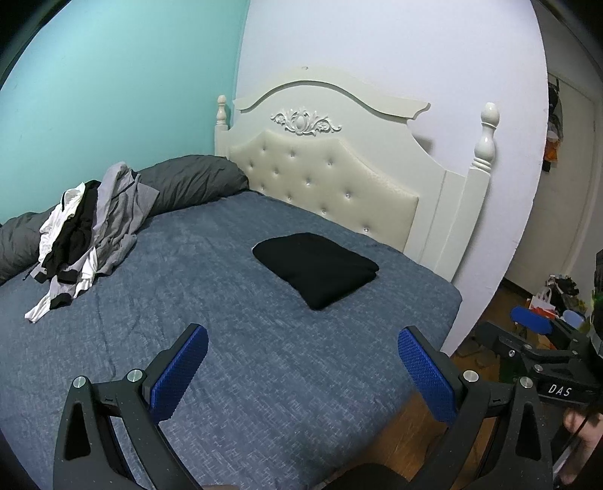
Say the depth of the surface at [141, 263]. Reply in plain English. It's roughly 24.8 inches from the lens.
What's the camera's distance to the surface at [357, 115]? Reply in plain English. Estimated at 26.3 inches.
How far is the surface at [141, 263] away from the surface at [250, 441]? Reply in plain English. Estimated: 25.1 inches.
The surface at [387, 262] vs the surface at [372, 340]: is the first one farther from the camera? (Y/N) Y.
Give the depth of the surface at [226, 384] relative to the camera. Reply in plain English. That's 13.8 inches.
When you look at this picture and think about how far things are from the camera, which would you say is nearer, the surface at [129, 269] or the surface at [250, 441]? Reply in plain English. The surface at [250, 441], it seems.
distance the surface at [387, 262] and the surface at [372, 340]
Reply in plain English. It's about 12.0 inches.
